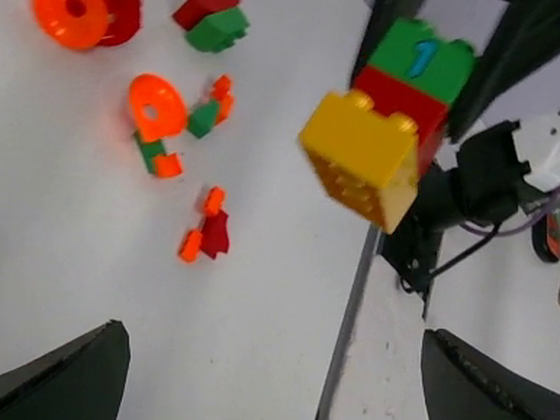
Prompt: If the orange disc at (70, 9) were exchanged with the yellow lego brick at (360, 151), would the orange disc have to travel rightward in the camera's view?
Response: Yes

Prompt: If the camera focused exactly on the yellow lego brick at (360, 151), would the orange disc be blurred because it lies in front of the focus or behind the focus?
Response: Behind the focus

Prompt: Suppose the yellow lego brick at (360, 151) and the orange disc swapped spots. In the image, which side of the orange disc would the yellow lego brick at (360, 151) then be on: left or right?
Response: Left

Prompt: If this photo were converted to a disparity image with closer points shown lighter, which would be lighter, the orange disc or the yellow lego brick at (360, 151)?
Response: The yellow lego brick

